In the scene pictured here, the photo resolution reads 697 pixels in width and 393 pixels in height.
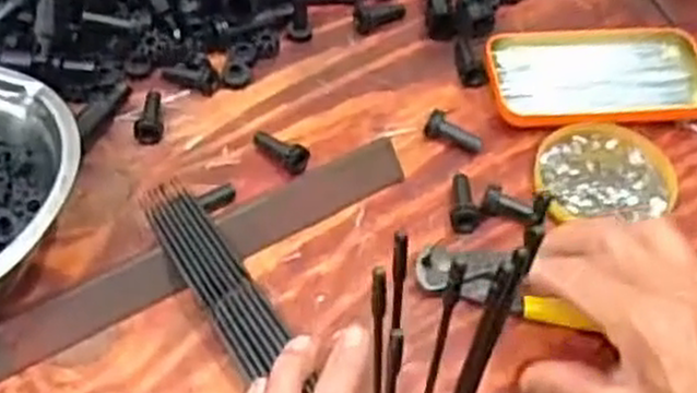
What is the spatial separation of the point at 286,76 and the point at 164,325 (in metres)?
0.203

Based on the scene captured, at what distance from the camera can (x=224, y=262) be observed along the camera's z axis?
46.9 cm

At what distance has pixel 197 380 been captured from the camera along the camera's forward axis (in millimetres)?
447

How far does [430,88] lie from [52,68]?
0.807 ft

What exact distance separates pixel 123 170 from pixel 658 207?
326 mm

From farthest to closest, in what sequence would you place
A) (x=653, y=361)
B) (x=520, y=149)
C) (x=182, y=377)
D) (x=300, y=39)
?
(x=300, y=39), (x=520, y=149), (x=182, y=377), (x=653, y=361)

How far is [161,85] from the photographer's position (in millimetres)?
573

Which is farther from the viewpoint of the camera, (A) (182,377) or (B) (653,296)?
(A) (182,377)

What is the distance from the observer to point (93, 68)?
1.847 ft

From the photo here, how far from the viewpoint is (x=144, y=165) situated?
53.0 centimetres

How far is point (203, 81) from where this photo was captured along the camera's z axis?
22.24 inches

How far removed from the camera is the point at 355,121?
56.1 centimetres

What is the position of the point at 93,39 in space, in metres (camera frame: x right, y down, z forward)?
(-0.173, -0.106, 0.578)

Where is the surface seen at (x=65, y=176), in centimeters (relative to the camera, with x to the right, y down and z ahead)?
(-14.8, -1.1, 44.5)

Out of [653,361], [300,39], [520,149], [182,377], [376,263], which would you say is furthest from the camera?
[300,39]

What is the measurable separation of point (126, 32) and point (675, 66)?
37.6 cm

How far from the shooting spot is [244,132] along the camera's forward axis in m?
0.552

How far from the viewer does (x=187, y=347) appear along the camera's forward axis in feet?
1.503

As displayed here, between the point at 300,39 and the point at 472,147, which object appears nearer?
the point at 472,147

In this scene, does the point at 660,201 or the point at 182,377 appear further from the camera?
the point at 660,201

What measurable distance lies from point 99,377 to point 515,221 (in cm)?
25.2

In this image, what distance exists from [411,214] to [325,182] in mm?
56

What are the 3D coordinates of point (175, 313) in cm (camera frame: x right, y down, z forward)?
(-9.4, 6.4, 46.9)
